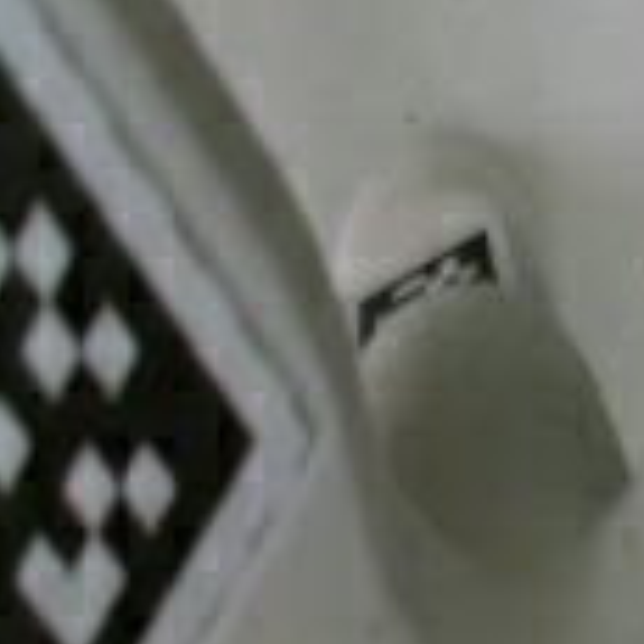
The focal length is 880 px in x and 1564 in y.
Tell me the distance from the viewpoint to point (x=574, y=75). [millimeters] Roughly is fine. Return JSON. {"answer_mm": 147}
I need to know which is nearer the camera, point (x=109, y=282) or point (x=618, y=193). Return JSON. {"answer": "point (x=109, y=282)"}
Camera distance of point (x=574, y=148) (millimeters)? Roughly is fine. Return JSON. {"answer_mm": 149}
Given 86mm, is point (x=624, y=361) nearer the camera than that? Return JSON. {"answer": false}
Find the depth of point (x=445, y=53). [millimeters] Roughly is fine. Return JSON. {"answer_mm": 149}
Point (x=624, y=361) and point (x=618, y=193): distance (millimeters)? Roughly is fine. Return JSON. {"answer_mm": 18}
